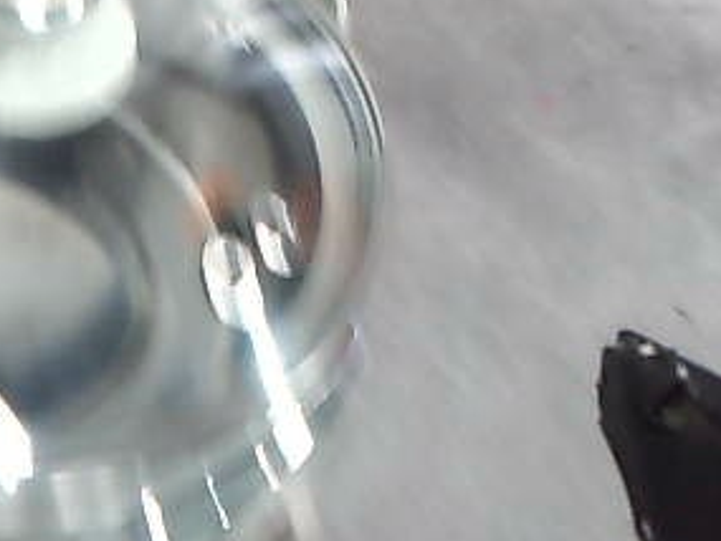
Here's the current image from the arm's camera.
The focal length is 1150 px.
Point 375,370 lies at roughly 487 millimetres from the camera.
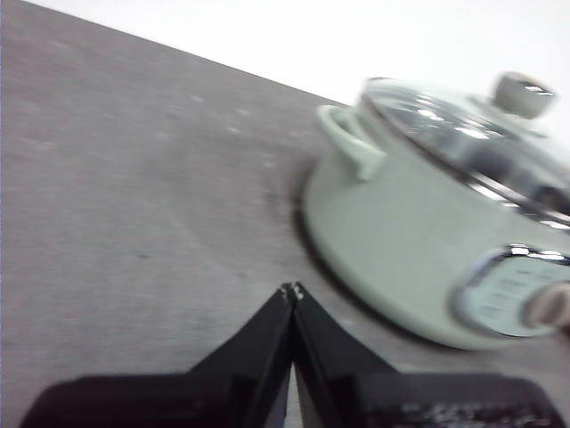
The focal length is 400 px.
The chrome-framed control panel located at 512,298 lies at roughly 268 millimetres from the camera.
